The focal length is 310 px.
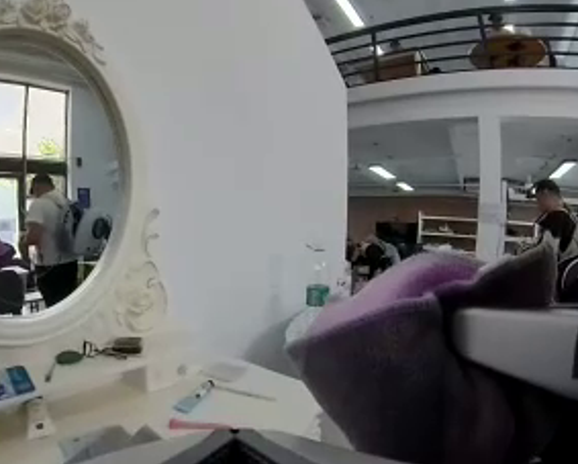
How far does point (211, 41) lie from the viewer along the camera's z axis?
0.878m

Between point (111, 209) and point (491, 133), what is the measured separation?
11.526 feet

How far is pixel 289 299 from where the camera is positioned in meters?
1.323

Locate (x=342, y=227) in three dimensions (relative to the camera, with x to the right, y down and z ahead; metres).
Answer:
(0.312, -0.027, 1.840)

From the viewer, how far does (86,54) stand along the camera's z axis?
1.758ft

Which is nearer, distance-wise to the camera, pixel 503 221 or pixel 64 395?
pixel 64 395

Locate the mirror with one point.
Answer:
[15, 184]

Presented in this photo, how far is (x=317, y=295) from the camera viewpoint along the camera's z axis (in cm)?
110.2

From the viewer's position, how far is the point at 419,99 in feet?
11.124

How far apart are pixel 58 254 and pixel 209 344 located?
0.523m

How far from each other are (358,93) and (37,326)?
12.915 feet

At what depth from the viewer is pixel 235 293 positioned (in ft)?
3.283

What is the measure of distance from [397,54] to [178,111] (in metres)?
3.880

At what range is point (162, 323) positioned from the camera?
0.702 meters

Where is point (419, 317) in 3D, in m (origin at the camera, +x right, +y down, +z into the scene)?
(0.068, 0.042, 0.151)

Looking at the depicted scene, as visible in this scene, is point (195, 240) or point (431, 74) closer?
point (195, 240)

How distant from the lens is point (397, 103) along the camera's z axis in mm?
3533

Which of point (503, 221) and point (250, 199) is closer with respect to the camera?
point (250, 199)
